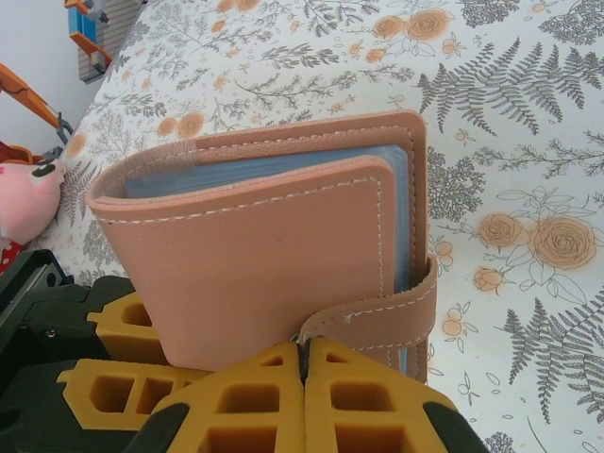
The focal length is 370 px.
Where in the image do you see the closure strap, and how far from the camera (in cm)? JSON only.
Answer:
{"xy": [377, 316], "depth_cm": 9.3}

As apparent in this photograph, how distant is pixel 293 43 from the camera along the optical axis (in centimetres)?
44.6

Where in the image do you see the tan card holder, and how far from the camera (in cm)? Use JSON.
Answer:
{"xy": [275, 256], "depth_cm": 8.0}

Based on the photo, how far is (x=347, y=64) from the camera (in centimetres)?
40.1

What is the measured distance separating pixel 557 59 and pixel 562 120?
60mm

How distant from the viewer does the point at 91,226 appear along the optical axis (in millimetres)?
475

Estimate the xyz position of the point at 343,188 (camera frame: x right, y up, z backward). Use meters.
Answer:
(0.008, 0.007, -0.073)

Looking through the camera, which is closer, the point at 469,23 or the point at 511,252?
the point at 511,252

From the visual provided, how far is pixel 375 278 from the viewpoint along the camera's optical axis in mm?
87

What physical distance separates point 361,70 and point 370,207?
35.6cm

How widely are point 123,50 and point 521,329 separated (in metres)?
0.66

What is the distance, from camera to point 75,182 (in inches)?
20.51

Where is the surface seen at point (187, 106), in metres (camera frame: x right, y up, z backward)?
(-0.151, 0.156, -0.483)

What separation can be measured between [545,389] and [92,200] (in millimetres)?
282

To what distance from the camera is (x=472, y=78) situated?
337mm

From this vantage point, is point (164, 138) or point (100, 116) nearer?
point (164, 138)

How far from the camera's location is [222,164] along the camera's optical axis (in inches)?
3.79

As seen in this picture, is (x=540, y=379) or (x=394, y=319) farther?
(x=540, y=379)

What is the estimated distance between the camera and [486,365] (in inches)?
10.09
